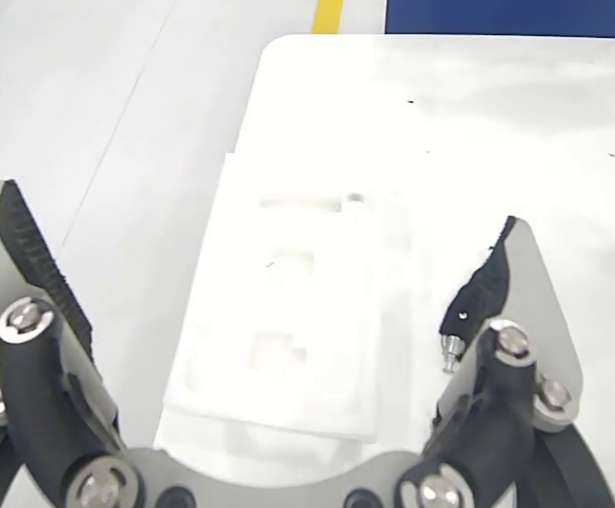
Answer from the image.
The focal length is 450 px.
Checking: how far is the spot at 122,240 from my camera right now?
=> 124.7 centimetres.
Would you say the spot at 499,195 lies more than 100 centimetres from where the camera is? Reply YES or NO.
=> NO.
depth of the spot at 525,156
=> 56.5 centimetres.
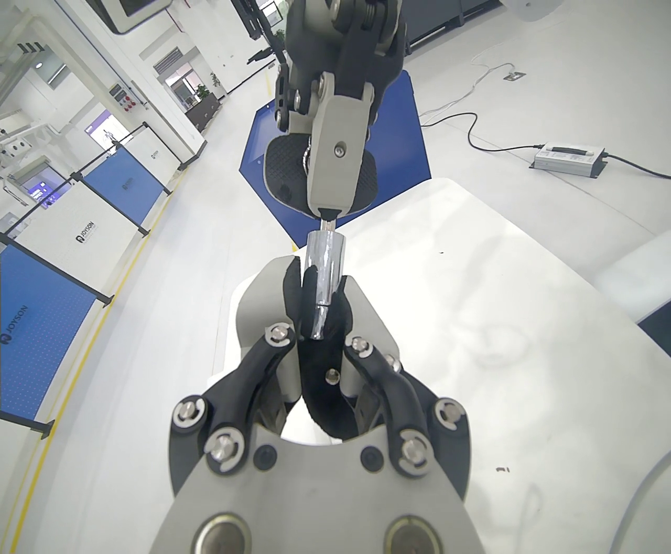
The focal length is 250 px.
Checking: how far is the spot at 92,340 from my camera right now?
=> 245.9 centimetres.
Would you say the key @ 327,225 lies more than 5.2 centimetres from where the camera is? Reply YES or NO.
=> YES.
depth of the spot at 498,166
=> 134.8 centimetres.
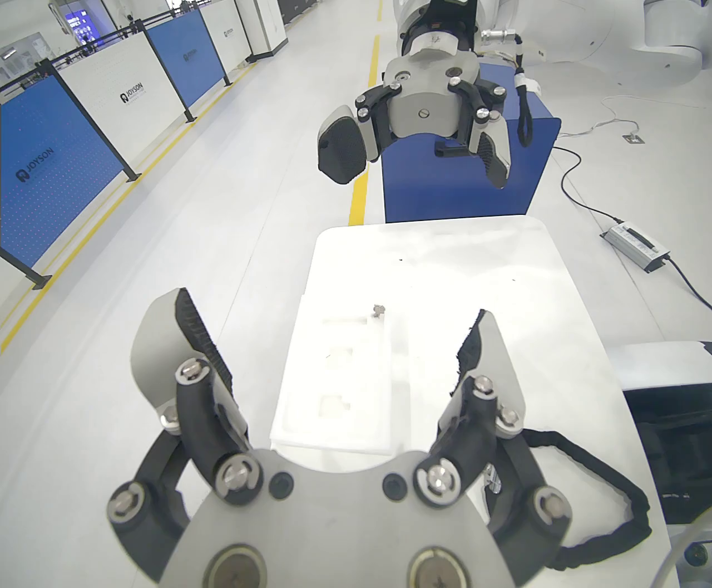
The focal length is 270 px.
Checking: how far is the seemingly foam tray @ 367,411 from my camera right now?
=> 44.2 centimetres.
Would you say the spot at 80,409 lies more than 60 centimetres from where the camera is? Reply YES or NO.
=> YES.
depth of the spot at 487,281
=> 59.3 centimetres.
